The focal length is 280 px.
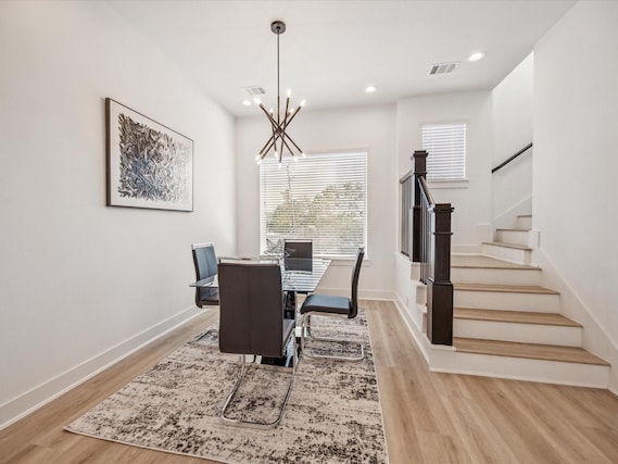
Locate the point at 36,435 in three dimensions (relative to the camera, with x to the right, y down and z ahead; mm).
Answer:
(-1560, 1160, 1550)

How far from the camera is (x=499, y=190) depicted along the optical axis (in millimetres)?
4329

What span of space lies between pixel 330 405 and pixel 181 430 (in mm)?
920

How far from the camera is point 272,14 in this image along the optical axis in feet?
8.11

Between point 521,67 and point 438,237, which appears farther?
point 521,67

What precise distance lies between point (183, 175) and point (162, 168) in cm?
38

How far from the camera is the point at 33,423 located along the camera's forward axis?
1644 mm

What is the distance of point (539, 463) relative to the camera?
1.48m

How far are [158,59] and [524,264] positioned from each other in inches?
175

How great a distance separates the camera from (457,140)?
417cm

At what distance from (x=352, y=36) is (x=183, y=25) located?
160 cm

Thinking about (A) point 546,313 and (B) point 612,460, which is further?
(A) point 546,313

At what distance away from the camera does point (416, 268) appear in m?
3.21

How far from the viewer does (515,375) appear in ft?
7.47

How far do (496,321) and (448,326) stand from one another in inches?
20.1

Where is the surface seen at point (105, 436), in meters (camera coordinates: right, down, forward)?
(-1.15, 1.15, 1.55)

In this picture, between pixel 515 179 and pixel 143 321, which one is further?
pixel 515 179

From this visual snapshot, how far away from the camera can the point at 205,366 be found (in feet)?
7.70

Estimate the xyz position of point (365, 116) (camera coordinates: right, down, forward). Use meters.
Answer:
(0.87, -1.80, 4.51)

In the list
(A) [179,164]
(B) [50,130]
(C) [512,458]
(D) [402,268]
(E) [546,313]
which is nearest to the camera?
(C) [512,458]

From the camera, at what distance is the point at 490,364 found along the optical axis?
231 centimetres

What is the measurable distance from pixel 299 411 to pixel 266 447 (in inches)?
13.6

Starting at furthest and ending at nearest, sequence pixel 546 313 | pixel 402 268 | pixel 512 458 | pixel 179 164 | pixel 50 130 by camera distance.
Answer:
pixel 402 268 → pixel 179 164 → pixel 546 313 → pixel 50 130 → pixel 512 458
